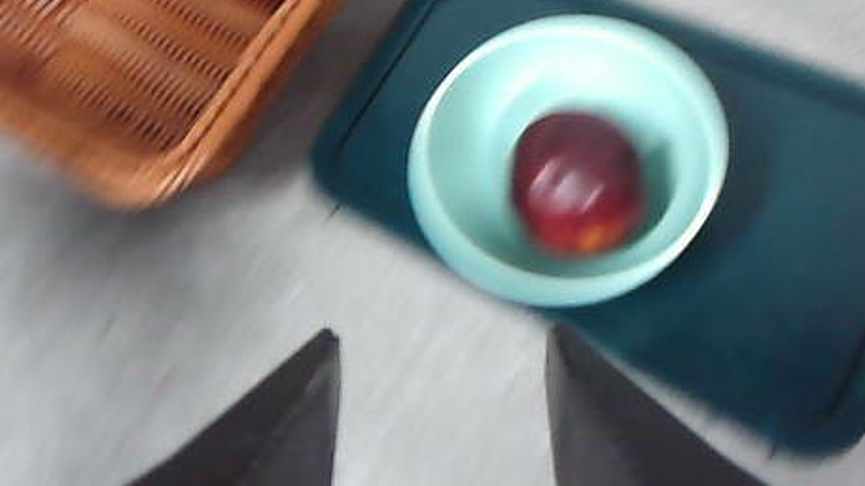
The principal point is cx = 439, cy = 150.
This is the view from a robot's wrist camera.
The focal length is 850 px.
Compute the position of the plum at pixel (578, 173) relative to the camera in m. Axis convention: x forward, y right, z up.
(0.329, 0.054, -0.009)

